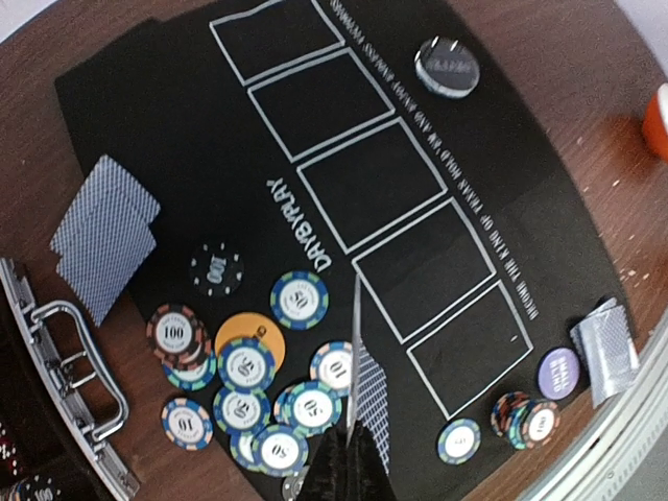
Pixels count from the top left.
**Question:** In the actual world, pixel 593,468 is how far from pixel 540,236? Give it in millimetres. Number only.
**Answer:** 270

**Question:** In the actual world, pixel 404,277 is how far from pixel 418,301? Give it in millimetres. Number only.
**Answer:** 21

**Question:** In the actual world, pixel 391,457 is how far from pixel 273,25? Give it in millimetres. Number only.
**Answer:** 363

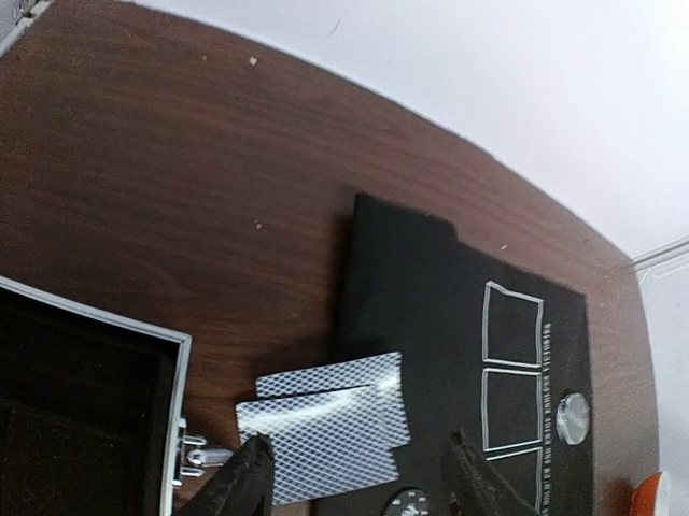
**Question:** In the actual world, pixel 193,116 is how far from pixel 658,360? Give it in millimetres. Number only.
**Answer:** 974

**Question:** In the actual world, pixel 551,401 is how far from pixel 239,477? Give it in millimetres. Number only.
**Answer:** 361

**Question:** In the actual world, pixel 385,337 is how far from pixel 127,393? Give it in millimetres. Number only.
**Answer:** 158

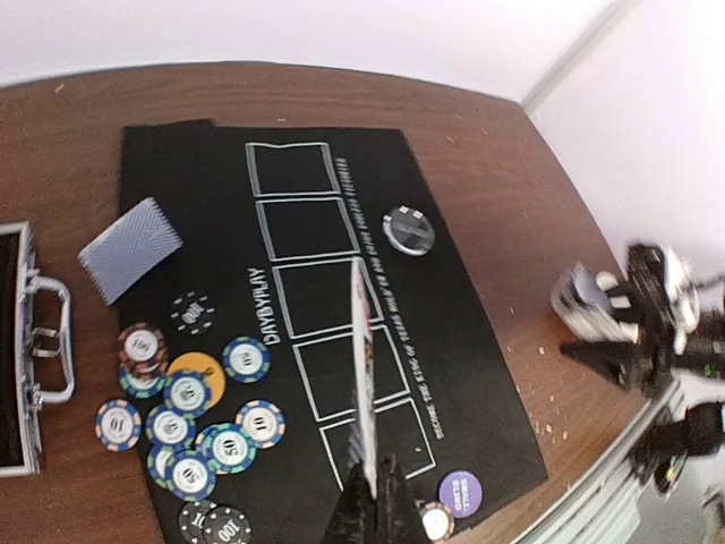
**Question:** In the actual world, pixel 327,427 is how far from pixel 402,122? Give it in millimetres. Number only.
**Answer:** 448

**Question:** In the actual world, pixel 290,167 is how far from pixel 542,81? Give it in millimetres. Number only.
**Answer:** 701

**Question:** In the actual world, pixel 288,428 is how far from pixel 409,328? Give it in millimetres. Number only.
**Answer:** 160

